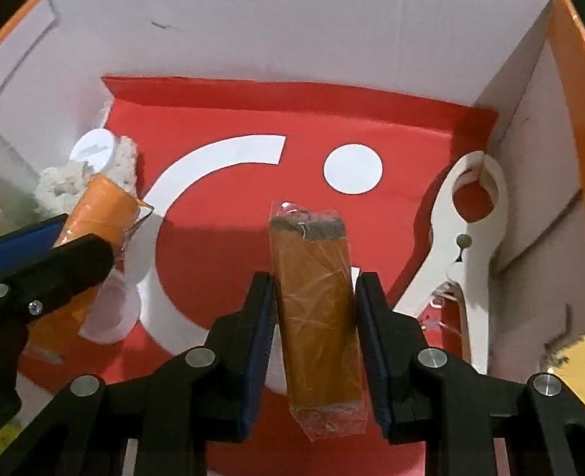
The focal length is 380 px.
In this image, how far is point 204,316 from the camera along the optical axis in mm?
174

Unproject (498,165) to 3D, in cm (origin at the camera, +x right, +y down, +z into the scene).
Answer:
(9.6, -3.2, 15.9)

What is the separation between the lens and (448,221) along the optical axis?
154mm

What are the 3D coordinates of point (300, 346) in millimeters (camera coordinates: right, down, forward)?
(2, 33, 111)

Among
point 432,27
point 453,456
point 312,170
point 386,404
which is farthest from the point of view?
point 312,170

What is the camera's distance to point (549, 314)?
0.317 feet

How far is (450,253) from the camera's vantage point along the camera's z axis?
5.85 inches

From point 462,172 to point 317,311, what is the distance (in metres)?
0.100

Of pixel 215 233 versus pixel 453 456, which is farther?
pixel 215 233

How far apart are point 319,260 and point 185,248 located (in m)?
0.094

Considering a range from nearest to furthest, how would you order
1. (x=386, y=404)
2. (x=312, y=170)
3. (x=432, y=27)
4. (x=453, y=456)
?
(x=453, y=456) < (x=386, y=404) < (x=432, y=27) < (x=312, y=170)

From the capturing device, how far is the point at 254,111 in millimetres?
211

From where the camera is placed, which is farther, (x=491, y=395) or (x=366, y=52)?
(x=366, y=52)

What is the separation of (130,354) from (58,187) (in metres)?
0.103

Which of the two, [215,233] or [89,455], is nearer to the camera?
[89,455]

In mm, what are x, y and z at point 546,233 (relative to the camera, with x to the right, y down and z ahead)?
(84, 1, 106)

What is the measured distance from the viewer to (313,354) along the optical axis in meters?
0.110

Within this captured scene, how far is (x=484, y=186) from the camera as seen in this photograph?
16.4 cm

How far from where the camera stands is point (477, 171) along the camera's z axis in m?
0.166

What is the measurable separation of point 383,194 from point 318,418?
11.3 cm

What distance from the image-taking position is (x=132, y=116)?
22.3 centimetres

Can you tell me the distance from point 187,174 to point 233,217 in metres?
0.038

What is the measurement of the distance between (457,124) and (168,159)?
0.526 ft
